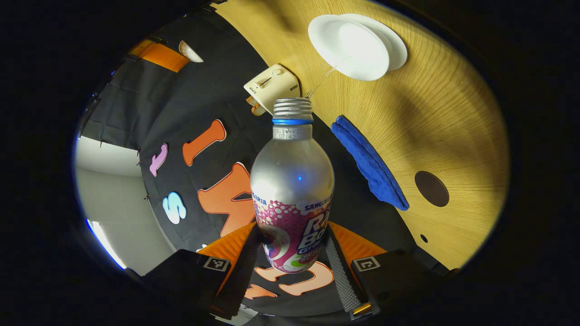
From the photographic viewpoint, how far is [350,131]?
1.045 ft

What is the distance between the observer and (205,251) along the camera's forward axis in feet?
0.233

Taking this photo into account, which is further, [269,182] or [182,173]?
[182,173]

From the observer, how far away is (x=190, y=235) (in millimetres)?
549

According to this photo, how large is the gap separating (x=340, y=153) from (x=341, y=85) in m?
0.307

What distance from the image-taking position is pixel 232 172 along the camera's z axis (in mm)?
553

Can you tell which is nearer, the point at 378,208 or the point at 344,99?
the point at 344,99

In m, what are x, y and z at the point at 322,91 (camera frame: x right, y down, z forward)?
(0.079, -0.203, 0.304)

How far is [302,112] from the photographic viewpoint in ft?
0.263

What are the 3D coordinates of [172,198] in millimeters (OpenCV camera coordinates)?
(-697, 228, 634)

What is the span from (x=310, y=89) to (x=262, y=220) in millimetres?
396

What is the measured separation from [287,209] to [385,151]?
272 millimetres

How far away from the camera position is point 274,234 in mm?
92

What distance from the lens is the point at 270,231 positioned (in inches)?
3.65

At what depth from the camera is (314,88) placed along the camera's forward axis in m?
0.329

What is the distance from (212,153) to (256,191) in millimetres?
598
